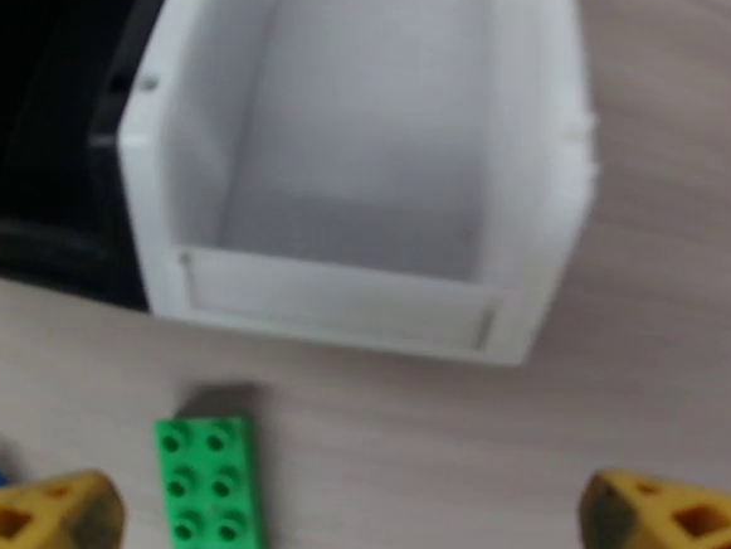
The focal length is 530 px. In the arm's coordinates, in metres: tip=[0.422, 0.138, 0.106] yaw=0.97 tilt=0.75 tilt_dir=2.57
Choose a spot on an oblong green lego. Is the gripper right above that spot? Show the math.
Oblong green lego: pixel (212, 500)
Spot straight below the gripper: (372, 455)
Error right in the picture ~ -0.055 m
Error up in the picture ~ -0.016 m
Picture right, in the arm's axes = (cos(yaw), sin(yaw)) = (cos(0.97), sin(0.97)) = (0.565, 0.825)
Picture up, in the arm's axes = (-sin(yaw), cos(yaw)) = (-0.825, 0.565)
Move = error right * picture right + error up * picture up = -0.055 * (0.565, 0.825) + (-0.016) * (-0.825, 0.565) = (-0.018, -0.054) m
Target = tip + move = (0.422, 0.138) + (-0.018, -0.054) = (0.404, 0.084) m
Length of the move = sqrt((-0.018)**2 + (-0.054)**2) = 0.057 m
Lined up (within 0.02 m)? 0.057 >= 0.02, so no
